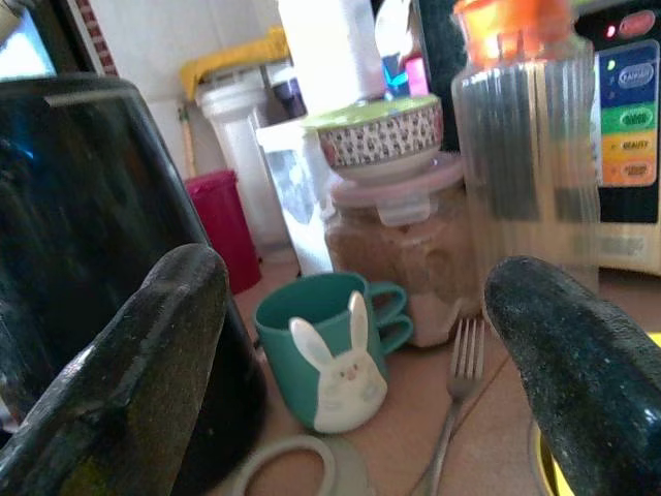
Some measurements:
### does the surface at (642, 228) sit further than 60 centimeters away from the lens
No

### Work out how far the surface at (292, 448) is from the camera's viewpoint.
27.4 centimeters

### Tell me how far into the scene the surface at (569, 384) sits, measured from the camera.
6.7 centimeters

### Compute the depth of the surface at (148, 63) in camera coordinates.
62.5 centimeters

